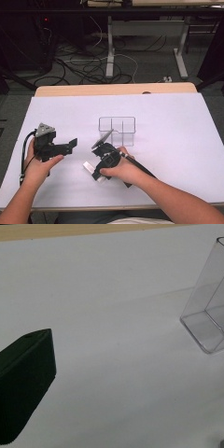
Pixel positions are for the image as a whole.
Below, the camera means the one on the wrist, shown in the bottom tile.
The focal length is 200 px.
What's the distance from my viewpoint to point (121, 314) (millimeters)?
Looks like 244 mm.
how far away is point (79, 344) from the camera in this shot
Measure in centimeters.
Maybe 21.4 cm.
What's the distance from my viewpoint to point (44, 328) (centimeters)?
That's 22.5 cm.
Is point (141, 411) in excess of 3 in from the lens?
Yes.
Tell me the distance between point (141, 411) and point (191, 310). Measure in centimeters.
About 12.5 cm, straight-line.
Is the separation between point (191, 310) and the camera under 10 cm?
No.
